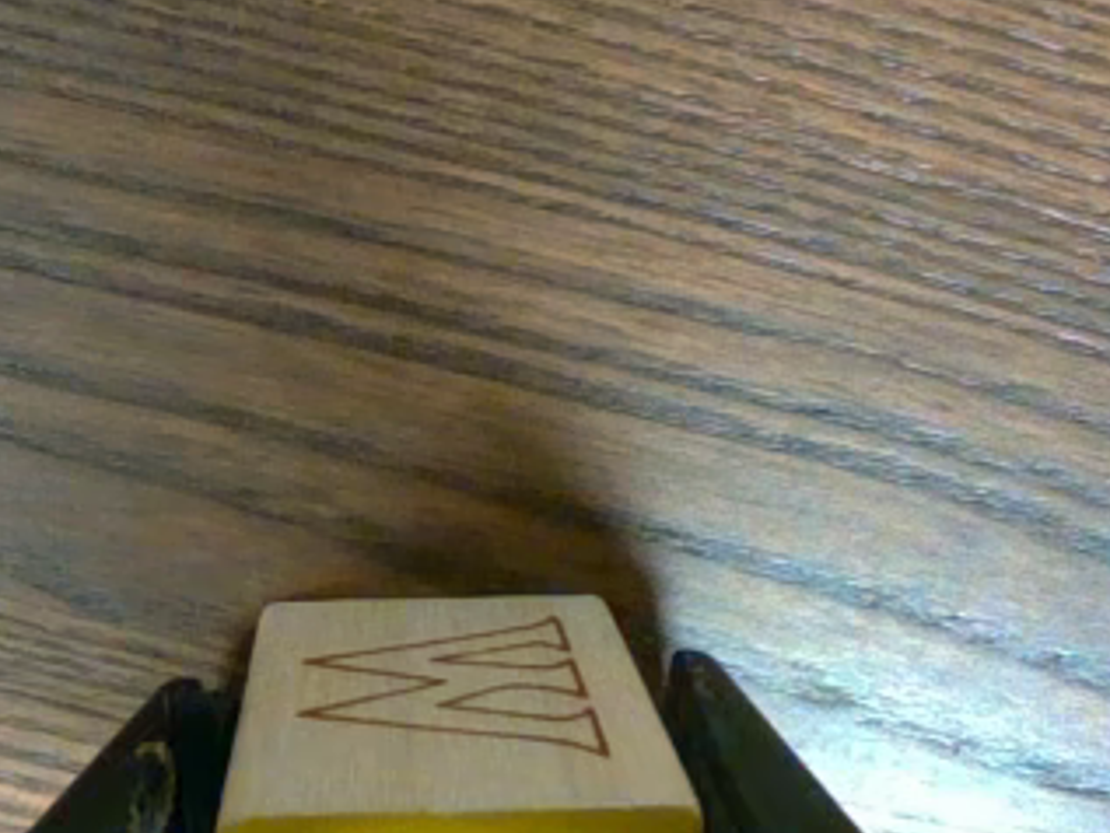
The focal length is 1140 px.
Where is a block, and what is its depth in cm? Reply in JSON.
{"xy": [456, 806], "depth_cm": 7.0}
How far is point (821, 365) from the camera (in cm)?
9.6
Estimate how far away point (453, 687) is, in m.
0.083
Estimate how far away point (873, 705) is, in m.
0.102
